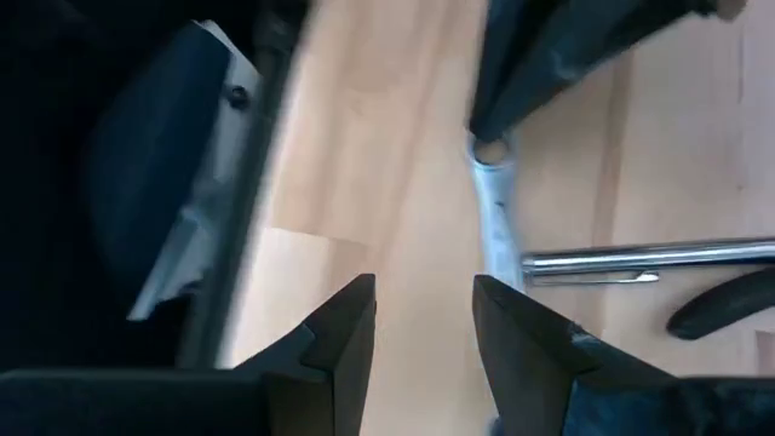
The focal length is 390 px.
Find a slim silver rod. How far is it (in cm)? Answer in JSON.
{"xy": [633, 258], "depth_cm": 13.2}
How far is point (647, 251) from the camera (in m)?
0.132
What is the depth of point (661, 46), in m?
0.147
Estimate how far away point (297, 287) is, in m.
0.160
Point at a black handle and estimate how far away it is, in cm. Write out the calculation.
Location: (741, 297)
Endpoints: (716, 287), (731, 323)
Span in pixels = √((731 - 716)² + (323 - 287)²) = 39 px
Physical span ≈ 1.2 cm
Distance = focal length · physical span / span in pixels = 390 · 1.2 / 39 = 12.0 cm
